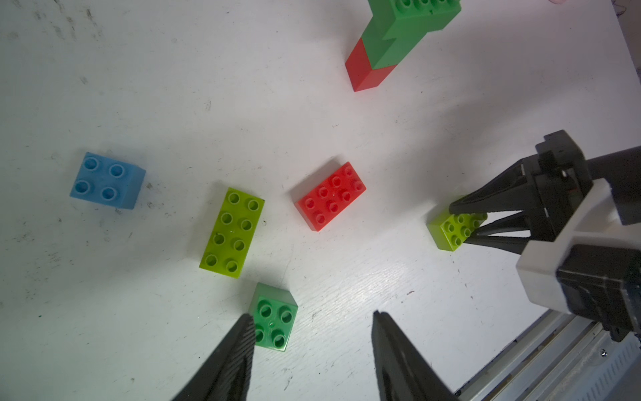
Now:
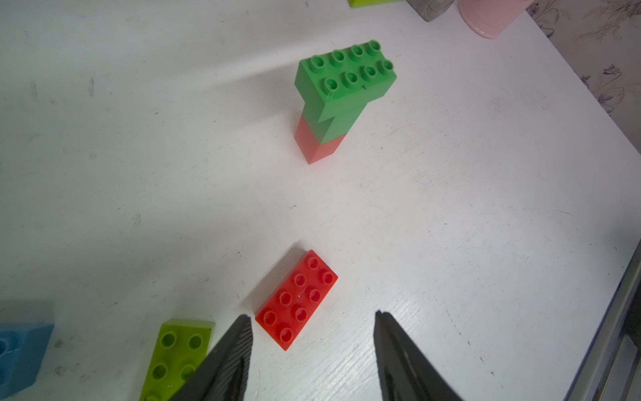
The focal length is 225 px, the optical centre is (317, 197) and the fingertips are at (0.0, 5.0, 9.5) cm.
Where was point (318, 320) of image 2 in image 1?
[343, 220]
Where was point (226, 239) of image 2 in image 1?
[278, 139]
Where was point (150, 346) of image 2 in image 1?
[217, 203]
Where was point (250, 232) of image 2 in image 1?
[298, 138]
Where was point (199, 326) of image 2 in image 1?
[255, 196]
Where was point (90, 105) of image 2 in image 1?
out of view
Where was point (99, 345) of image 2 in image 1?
[178, 194]
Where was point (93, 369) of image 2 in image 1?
[174, 210]
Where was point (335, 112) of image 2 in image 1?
[398, 33]
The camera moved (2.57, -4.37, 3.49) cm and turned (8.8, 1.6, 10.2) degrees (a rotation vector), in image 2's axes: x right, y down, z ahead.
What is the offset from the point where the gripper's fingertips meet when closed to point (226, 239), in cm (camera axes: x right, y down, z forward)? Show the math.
In image 1: (278, 139)
Lens distortion: small, but non-square pixels can throw off triangulation
Depth ≈ 18.7 cm
Right of the camera ≈ -7.5 cm
Down from the camera ≈ 3.2 cm
Offset = (right, down, depth) − fingertips = (-7.5, 3.2, 18.7) − (0.0, 5.0, 9.5) = (-7.5, -1.8, 9.2) cm
Would closing now pinch that exact spot? no
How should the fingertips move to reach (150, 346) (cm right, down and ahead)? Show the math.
In image 1: (217, 203)
Lens distortion: small, but non-square pixels can throw off triangulation
Depth ≈ 15.5 cm
Right of the camera ≈ -11.5 cm
Down from the camera ≈ 9.6 cm
Offset = (right, down, depth) − fingertips = (-11.5, 9.6, 15.5) − (0.0, 5.0, 9.5) = (-11.5, 4.6, 6.0) cm
Would closing now pinch that exact spot? no
